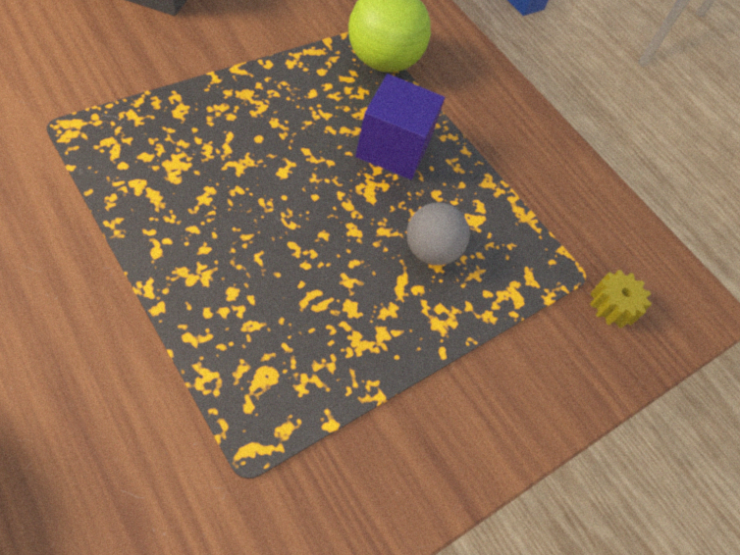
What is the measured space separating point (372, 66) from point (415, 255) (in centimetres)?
18.5

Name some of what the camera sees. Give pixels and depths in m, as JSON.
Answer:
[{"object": "ball", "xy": [438, 233], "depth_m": 0.422}, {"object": "block", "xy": [398, 126], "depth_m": 0.456}, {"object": "gear", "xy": [620, 299], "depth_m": 0.447}]

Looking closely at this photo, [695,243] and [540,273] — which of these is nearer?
[540,273]

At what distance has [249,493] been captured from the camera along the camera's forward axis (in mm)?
357

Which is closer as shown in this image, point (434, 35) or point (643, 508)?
point (434, 35)

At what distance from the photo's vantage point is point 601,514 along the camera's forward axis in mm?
1130

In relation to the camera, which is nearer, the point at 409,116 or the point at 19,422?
the point at 19,422

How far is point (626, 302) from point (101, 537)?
13.99 inches

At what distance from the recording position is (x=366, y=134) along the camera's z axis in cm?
47.4

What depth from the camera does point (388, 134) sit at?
466mm

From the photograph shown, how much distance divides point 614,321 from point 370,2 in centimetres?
30.5

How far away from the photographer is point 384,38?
50.7 centimetres

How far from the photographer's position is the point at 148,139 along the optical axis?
47.3 centimetres

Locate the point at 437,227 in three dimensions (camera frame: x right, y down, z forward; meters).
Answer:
(0.044, -0.032, 0.422)

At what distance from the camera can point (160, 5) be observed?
21.41 inches

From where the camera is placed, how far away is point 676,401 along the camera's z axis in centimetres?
127.5

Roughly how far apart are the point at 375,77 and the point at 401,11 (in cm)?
6.1

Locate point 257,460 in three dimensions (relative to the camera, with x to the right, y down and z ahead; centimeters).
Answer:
(-6.3, 10.3, 36.5)
